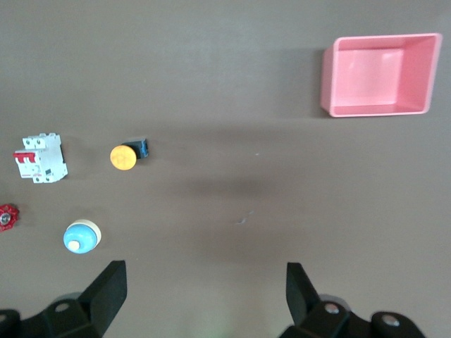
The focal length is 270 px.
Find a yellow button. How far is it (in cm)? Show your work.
Position in the image: (122, 156)
Endpoints: (110, 157), (136, 157)
Apparent size = 136 - 110 = 26 px
Real size ≈ 4.0 cm
Distance = focal length * real size / apparent size = 270 * 4.0 / 26 = 41.5 cm
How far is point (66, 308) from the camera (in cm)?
10.4
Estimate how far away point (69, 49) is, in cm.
44.2
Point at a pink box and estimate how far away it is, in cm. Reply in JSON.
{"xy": [381, 75], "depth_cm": 45.3}
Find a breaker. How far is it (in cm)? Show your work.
Position in the image: (39, 162)
Endpoints: (34, 136), (44, 182)
Apparent size = sqrt((44 - 34)^2 + (182 - 136)^2) = 47 px
Real size ≈ 7.8 cm
Distance = focal length * real size / apparent size = 270 * 7.8 / 47 = 44.8 cm
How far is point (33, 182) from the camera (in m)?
0.51
